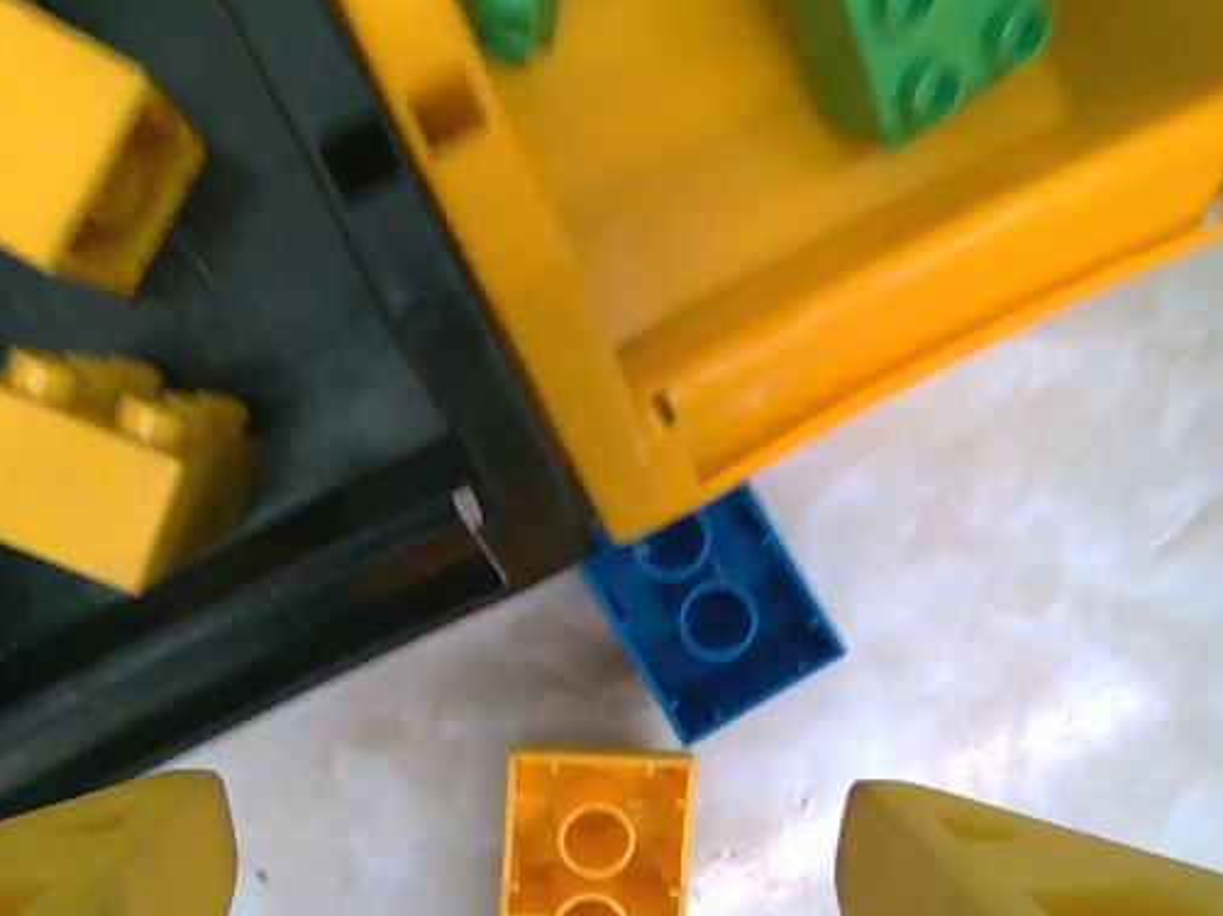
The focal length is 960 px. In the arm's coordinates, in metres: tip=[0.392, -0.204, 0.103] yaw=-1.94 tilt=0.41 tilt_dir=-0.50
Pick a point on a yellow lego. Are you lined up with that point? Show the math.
Yellow lego: at (64, 460)
Going straight down, the gripper lands at: (508, 632)
Error right in the picture ≈ -0.061 m
Error up in the picture ≈ 0.034 m
Picture right, in the arm's axes = (cos(yaw), sin(yaw)) = (cos(-1.94), sin(-1.94)) = (-0.361, -0.933)
Picture up, in the arm's axes = (-sin(yaw), cos(yaw)) = (0.933, -0.361)
Move = error right × picture right + error up × picture up = -0.061 × (-0.361, -0.933) + 0.034 × (0.933, -0.361) = (0.054, 0.045) m
Goal = tip + move = (0.392, -0.204) + (0.054, 0.045) = (0.446, -0.159) m
Length of the move = √(0.054² + 0.045²) = 0.070 m
Lined up (within 0.02 m)? 0.070 ≥ 0.02, so no
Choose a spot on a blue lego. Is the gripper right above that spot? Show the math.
Blue lego: at (721, 624)
Going straight down, the gripper lands at: (508, 632)
Error right in the picture ≈ 0.035 m
Error up in the picture ≈ 0.006 m
Picture right, in the arm's axes = (cos(yaw), sin(yaw)) = (cos(-1.94), sin(-1.94)) = (-0.361, -0.933)
Picture up, in the arm's axes = (-sin(yaw), cos(yaw)) = (0.933, -0.361)
Move = error right × picture right + error up × picture up = 0.035 × (-0.361, -0.933) + 0.006 × (0.933, -0.361) = (-0.007, -0.035) m
Goal = tip + move = (0.392, -0.204) + (-0.007, -0.035) = (0.385, -0.239) m
Length of the move = √((-0.007)² + (-0.035)²) = 0.036 m
Lined up (within 0.02 m)? 0.036 ≥ 0.02, so no
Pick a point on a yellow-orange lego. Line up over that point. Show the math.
Yellow-orange lego: at (596, 819)
Going straight down, the gripper lands at: (508, 632)
Error right in the picture ≈ 0.014 m
Error up in the picture ≈ -0.029 m
Picture right, in the arm's axes = (cos(yaw), sin(yaw)) = (cos(-1.94), sin(-1.94)) = (-0.361, -0.933)
Picture up, in the arm's axes = (-sin(yaw), cos(yaw)) = (0.933, -0.361)
Move = error right × picture right + error up × picture up = 0.014 × (-0.361, -0.933) + (-0.029) × (0.933, -0.361) = (-0.032, -0.003) m
Goal = tip + move = (0.392, -0.204) + (-0.032, -0.003) = (0.360, -0.207) m
Length of the move = √((-0.032)² + (-0.003)²) = 0.032 m
Lined up before moving (within 0.02 m)? 0.032 ≥ 0.02, so no
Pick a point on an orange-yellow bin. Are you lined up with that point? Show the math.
Orange-yellow bin: at (709, 272)
Going straight down, the gripper lands at: (508, 632)
Error right in the picture ≈ 0.035 m
Error up in the picture ≈ 0.066 m
Picture right, in the arm's axes = (cos(yaw), sin(yaw)) = (cos(-1.94), sin(-1.94)) = (-0.361, -0.933)
Picture up, in the arm's axes = (-sin(yaw), cos(yaw)) = (0.933, -0.361)
Move = error right × picture right + error up × picture up = 0.035 × (-0.361, -0.933) + 0.066 × (0.933, -0.361) = (0.049, -0.056) m
Goal = tip + move = (0.392, -0.204) + (0.049, -0.056) = (0.441, -0.260) m
Length of the move = √(0.049² + (-0.056)²) = 0.074 m
Lined up (within 0.02 m)? 0.074 ≥ 0.02, so no
